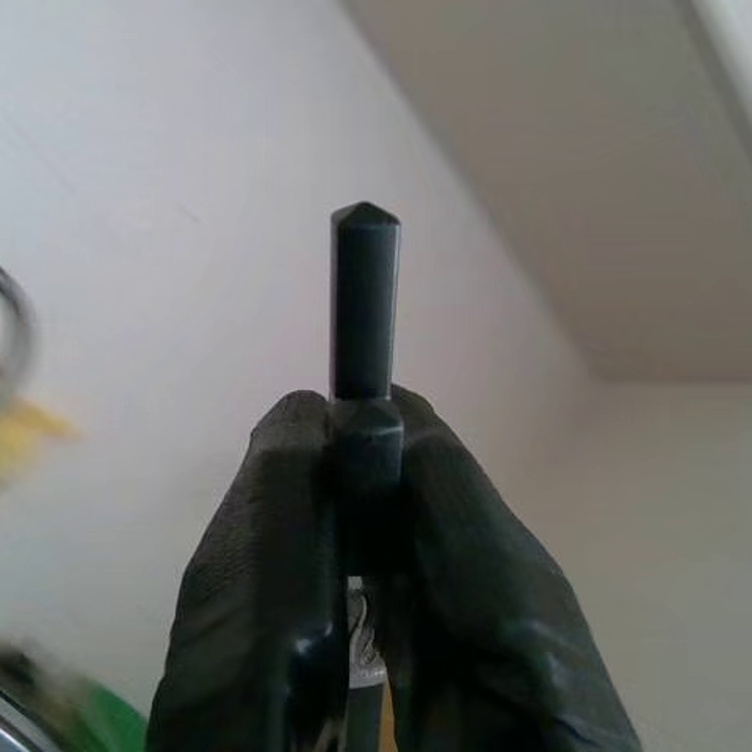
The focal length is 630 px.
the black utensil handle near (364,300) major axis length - 24 mm
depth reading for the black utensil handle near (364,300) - 76 mm
